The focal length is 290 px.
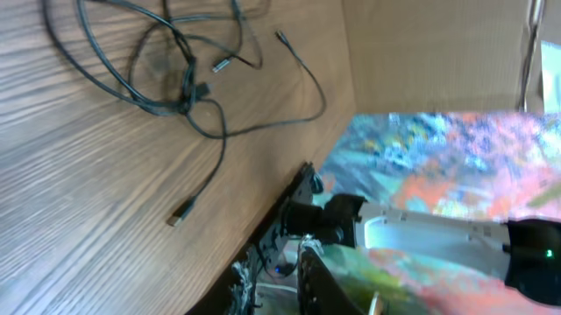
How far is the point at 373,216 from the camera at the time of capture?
442mm

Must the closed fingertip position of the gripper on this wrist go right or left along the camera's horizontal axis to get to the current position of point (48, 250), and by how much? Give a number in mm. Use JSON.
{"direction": "left", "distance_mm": 206}

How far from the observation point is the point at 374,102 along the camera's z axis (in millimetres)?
945

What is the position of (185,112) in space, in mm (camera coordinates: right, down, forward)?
(-124, -59, 368)

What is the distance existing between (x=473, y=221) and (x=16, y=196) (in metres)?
0.519

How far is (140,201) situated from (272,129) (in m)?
0.281

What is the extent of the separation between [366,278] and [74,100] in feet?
5.094

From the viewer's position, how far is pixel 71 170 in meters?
0.263

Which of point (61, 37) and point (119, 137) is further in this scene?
point (119, 137)

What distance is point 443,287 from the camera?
4.165 feet

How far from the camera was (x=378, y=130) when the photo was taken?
101.0cm

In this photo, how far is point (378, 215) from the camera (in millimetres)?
440

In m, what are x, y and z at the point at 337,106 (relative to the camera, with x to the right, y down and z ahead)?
(0.160, -0.149, 0.821)

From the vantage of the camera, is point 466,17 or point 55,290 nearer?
point 55,290

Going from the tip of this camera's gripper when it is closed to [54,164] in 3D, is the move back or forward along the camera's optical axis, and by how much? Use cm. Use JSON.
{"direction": "forward", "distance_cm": 15.6}

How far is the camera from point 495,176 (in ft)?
2.961

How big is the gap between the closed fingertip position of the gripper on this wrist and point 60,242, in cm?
26.3

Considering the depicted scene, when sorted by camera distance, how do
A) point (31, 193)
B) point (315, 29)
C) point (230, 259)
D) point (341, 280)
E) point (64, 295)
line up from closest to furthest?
point (31, 193) < point (64, 295) < point (230, 259) < point (315, 29) < point (341, 280)

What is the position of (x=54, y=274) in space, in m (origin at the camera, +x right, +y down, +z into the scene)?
(-0.206, 0.106, 0.256)

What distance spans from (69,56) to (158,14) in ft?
0.379

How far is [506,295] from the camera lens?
3.689 feet

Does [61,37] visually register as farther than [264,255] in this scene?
No

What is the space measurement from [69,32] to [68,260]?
0.690ft

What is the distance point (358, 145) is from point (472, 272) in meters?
0.708

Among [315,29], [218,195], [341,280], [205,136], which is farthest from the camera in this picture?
[341,280]

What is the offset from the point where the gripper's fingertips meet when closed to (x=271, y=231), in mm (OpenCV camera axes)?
(-17, 96, 407)

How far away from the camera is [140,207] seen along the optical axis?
32.3 centimetres
